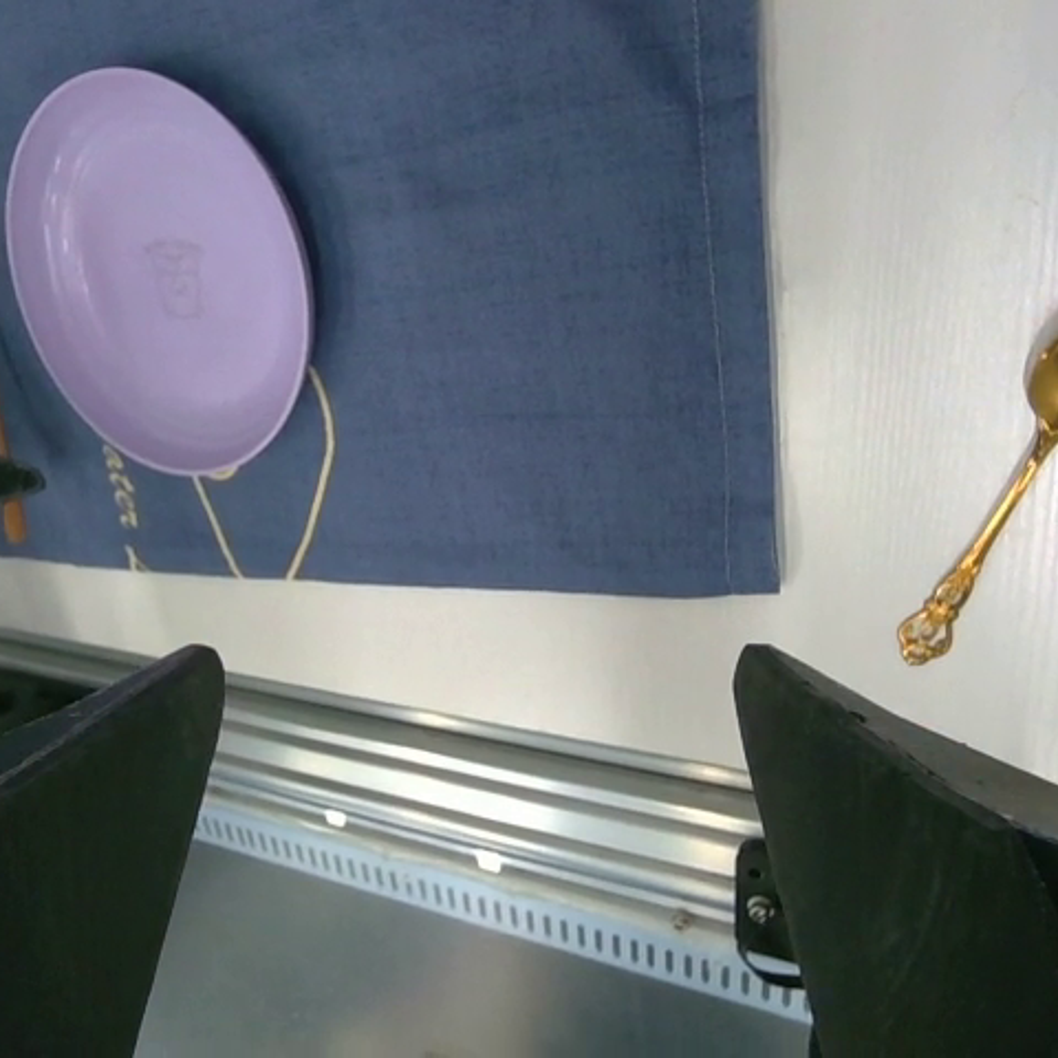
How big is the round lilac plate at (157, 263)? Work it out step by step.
Actual size: about 19.6 cm
Edge pixels: (66, 85), (250, 454)
Apparent size = sqrt((250 - 66)^2 + (454 - 85)^2) = 412 px
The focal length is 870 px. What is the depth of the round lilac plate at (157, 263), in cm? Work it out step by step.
Distance from the camera = focal length * actual size / apparent size = 870 * 19.6 / 412 = 41.4 cm
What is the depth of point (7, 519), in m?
0.588
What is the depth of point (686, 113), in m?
0.322
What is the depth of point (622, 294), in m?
0.358
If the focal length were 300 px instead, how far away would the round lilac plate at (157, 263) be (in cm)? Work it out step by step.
Distance from the camera = focal length * actual size / apparent size = 300 * 19.6 / 412 = 14.3 cm
